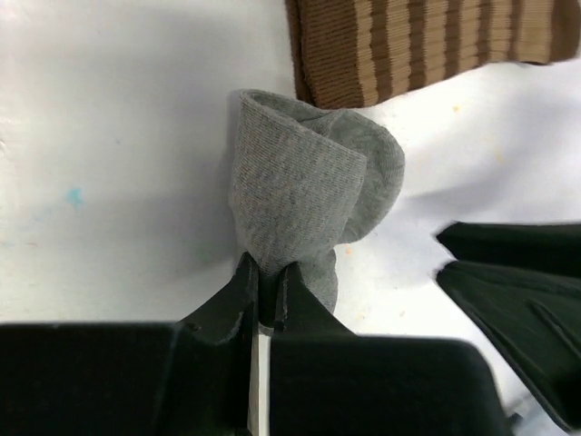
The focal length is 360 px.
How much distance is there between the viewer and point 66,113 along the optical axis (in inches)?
4.57

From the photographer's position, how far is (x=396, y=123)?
0.195 m

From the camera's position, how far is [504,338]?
0.493 ft

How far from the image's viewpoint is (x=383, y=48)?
0.527ft

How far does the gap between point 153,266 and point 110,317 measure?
2.8 cm

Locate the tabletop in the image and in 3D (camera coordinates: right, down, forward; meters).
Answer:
[109,137], at (-0.064, -0.029, 0.125)

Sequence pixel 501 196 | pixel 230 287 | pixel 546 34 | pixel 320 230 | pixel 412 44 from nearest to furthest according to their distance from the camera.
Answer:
pixel 230 287
pixel 320 230
pixel 412 44
pixel 546 34
pixel 501 196

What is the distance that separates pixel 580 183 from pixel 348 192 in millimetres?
363

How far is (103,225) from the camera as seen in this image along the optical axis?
135 mm

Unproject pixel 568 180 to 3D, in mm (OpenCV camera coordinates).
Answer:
(274, -39, 344)

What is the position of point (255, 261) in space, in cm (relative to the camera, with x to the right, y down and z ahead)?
(-1.2, 1.5, 12.9)

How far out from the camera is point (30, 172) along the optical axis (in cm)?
11.7

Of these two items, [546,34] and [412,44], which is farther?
[546,34]

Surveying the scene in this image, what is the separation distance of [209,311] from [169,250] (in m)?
0.075

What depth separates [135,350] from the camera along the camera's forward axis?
0.033 meters

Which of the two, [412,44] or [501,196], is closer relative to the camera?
[412,44]

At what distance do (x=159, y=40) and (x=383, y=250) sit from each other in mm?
173

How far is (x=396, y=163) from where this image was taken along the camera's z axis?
0.168 metres
